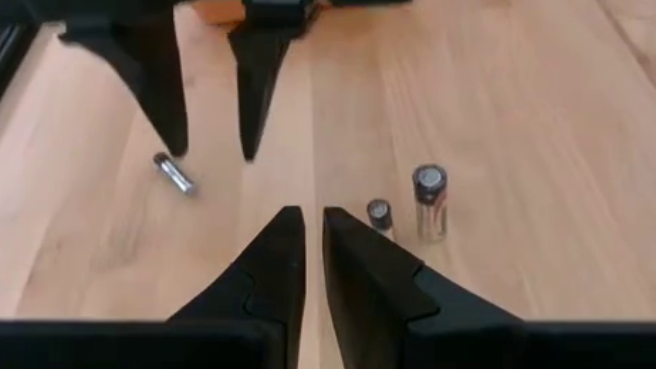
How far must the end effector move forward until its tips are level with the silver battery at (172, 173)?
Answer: Estimated 183 millimetres.
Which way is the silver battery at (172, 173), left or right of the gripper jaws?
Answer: My answer: left.
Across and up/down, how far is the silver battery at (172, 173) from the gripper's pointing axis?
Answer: Move the gripper 81 millimetres left and 66 millimetres down.
